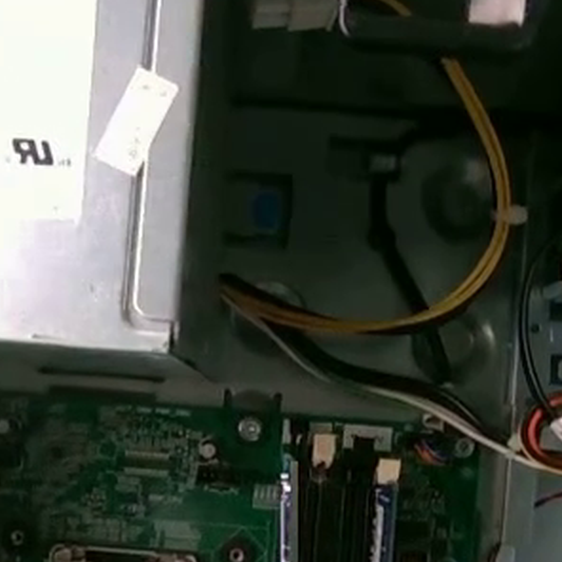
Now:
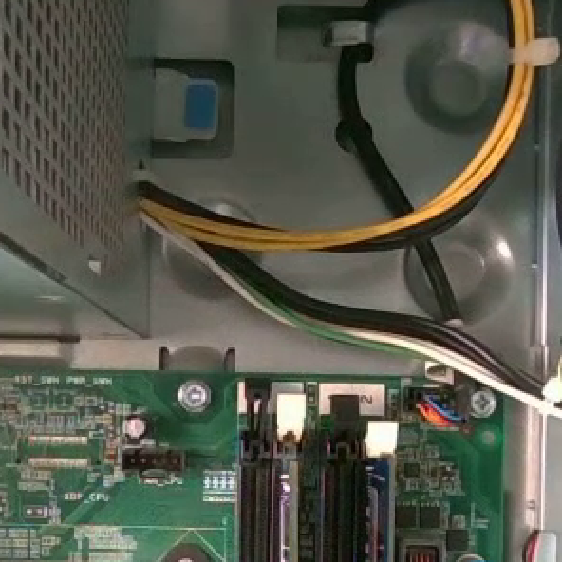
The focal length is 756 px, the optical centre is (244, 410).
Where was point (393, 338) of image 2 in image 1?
[402, 396]
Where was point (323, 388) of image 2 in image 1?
[347, 428]
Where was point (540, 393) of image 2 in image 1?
[506, 444]
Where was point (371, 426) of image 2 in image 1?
[381, 461]
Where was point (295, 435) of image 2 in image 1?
[325, 465]
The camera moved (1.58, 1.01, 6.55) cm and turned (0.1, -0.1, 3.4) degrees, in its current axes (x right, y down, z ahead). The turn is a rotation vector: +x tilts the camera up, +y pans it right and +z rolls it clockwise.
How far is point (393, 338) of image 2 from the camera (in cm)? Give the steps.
In image 1: (402, 396)
Lens distortion: small
Without the rotation = (402, 396) rotated by (-0.1, 0.1, -3.4) degrees = (402, 388)
Parallax in y = 388 − 338 = 50 px
Pixels from centre = 388 − 410 = -22 px
Depth = (focal length × move down − pixels from centre × move ahead) ÷ parallax = (756 × 1.01 − (-22) × 6.55) ÷ 50 = (763.56 − (-144.1)) ÷ 50 = 907.66 ÷ 50 = 18.2 cm
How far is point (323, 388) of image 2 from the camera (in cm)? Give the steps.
In image 1: (347, 428)
Lens distortion: small
Without the rotation = (347, 428) rotated by (-0.1, 0.1, -3.4) degrees = (349, 423)
Parallax in y = 423 − 388 = 35 px
Pixels from centre = 423 − 410 = 13 px
Depth = (focal length × move down − pixels from centre × move ahead) ÷ parallax = (756 × 1.01 − 13 × 6.55) ÷ 35 = (763.56 − 85.15) ÷ 35 = 678.41 ÷ 35 = 19.4 cm
